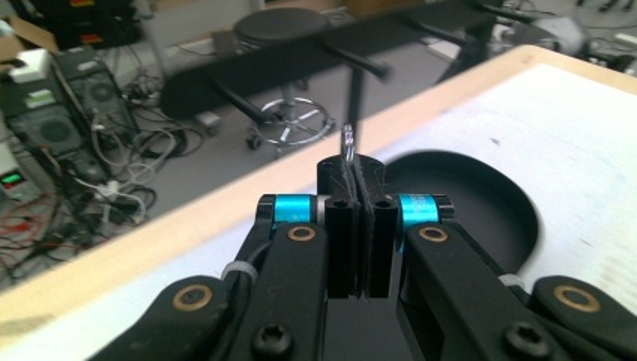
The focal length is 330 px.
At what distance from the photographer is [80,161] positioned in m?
1.17

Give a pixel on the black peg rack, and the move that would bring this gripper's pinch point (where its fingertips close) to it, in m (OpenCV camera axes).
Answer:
[301, 45], offset (-0.018, -0.074, 0.047)

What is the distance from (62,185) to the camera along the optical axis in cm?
113.7

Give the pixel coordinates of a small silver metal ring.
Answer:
(347, 142)

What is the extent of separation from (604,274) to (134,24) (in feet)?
8.61

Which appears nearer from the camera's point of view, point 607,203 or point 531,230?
point 531,230

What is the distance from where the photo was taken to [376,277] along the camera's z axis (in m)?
0.09

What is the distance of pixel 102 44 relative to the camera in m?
2.12

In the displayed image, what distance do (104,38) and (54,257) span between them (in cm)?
167.1

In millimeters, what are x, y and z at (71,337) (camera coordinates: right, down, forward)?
(-190, 120, 248)

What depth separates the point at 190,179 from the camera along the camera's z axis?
129.4cm

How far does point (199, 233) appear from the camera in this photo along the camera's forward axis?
1.076 feet

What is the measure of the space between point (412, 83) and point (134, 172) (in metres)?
1.48

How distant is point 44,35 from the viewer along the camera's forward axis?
6.054 ft

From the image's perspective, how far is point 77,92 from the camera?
120.4 centimetres

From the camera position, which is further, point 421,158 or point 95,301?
point 421,158

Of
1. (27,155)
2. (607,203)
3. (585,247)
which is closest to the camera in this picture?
(585,247)

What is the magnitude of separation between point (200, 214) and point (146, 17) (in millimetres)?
1398

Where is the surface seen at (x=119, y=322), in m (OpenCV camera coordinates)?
(-0.158, 0.112, 0.256)
